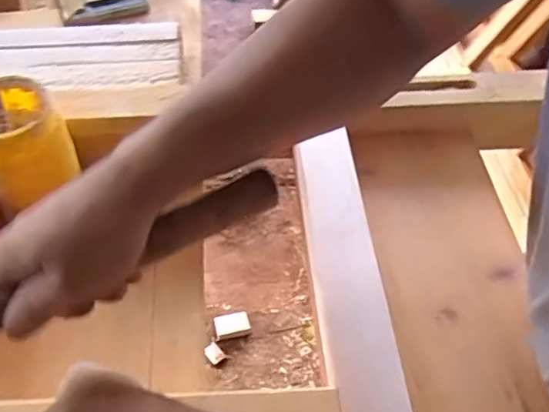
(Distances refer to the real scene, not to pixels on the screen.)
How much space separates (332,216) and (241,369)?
3.074ft

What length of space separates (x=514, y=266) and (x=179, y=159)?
1.174 ft

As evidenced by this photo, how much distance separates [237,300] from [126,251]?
1.136 m

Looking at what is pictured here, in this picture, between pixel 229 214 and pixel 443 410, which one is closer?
pixel 229 214

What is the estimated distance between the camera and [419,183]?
0.598 meters

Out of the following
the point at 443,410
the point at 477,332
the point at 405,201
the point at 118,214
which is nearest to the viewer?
the point at 118,214

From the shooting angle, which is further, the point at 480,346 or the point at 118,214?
the point at 480,346

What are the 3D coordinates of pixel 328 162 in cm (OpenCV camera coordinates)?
(4.9, -4.1, 52.2)

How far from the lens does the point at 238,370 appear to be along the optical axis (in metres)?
1.341

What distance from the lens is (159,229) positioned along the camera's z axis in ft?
1.203

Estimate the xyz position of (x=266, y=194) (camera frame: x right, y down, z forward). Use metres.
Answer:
(-0.006, -0.008, 0.393)

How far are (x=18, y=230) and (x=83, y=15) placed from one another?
559mm

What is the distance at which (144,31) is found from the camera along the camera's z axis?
68.7 cm

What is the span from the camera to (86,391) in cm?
34.9

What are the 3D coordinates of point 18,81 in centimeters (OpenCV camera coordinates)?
(-24.3, -11.9, 49.5)

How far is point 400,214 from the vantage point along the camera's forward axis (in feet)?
1.848

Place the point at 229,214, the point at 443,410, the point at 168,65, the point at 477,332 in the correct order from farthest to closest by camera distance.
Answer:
the point at 168,65, the point at 477,332, the point at 443,410, the point at 229,214

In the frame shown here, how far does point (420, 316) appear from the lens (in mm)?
495

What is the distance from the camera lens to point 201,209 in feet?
1.239

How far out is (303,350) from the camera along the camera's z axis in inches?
55.09

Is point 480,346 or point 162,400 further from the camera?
point 480,346

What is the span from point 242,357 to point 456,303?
36.89 inches

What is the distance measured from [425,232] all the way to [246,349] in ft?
3.014
